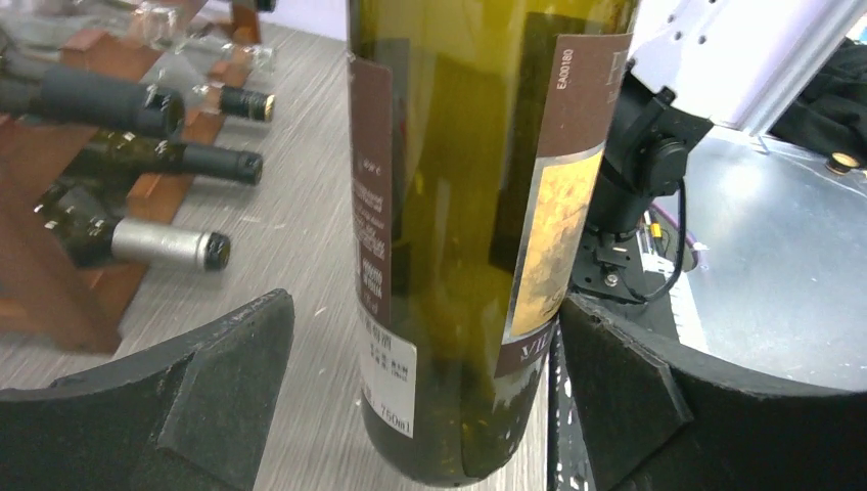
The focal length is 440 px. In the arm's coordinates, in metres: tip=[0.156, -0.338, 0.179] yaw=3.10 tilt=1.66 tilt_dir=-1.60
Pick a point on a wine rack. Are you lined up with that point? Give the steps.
Wine rack: pixel (64, 302)
Going straight down, the gripper lands at: (425, 301)
Error right in the picture ≈ -0.190 m
Error up in the picture ≈ 0.057 m
Picture right, in the arm's axes = (cos(yaw), sin(yaw)) = (cos(3.10), sin(3.10)) = (-0.999, 0.042)
Picture up, in the arm's axes = (-sin(yaw), cos(yaw)) = (-0.042, -0.999)
Move = error right × picture right + error up × picture up = -0.190 × (-0.999, 0.042) + 0.057 × (-0.042, -0.999) = (0.187, -0.065) m
Target = tip + move = (0.156, -0.338) + (0.187, -0.065) = (0.343, -0.403) m
Length of the move = √(0.187² + (-0.065)²) = 0.198 m
Lined up (within 0.02 m)? 0.198 ≥ 0.02, so no
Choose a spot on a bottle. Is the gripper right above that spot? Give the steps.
Bottle: pixel (486, 77)
Going straight down, the gripper lands at: (425, 301)
Error right in the picture ≈ 0.002 m
Error up in the picture ≈ -0.005 m (as if seen from straight overhead; perspective puts the point's pixel above the landing spot)
Picture right, in the arm's axes = (cos(yaw), sin(yaw)) = (cos(3.10), sin(3.10)) = (-0.999, 0.042)
Picture up, in the arm's axes = (-sin(yaw), cos(yaw)) = (-0.042, -0.999)
Move = error right × picture right + error up × picture up = 0.002 × (-0.999, 0.042) + (-0.005) × (-0.042, -0.999) = (-0.002, 0.005) m
Target = tip + move = (0.156, -0.338) + (-0.002, 0.005) = (0.154, -0.333) m
Length of the move = √((-0.002)² + 0.005²) = 0.005 m
Lined up (within 0.02 m)? 0.005 < 0.02, so yes
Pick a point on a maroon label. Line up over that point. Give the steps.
Maroon label: pixel (368, 74)
Going straight down, the gripper lands at: (425, 301)
Error right in the picture ≈ -0.022 m
Error up in the picture ≈ 0.007 m
Picture right, in the arm's axes = (cos(yaw), sin(yaw)) = (cos(3.10), sin(3.10)) = (-0.999, 0.042)
Picture up, in the arm's axes = (-sin(yaw), cos(yaw)) = (-0.042, -0.999)
Move = error right × picture right + error up × picture up = -0.022 × (-0.999, 0.042) + 0.007 × (-0.042, -0.999) = (0.022, -0.008) m
Target = tip + move = (0.156, -0.338) + (0.022, -0.008) = (0.178, -0.346) m
Length of the move = √(0.022² + (-0.008)²) = 0.023 m
Lined up before moving (within 0.02 m)? 0.023 ≥ 0.02, so no
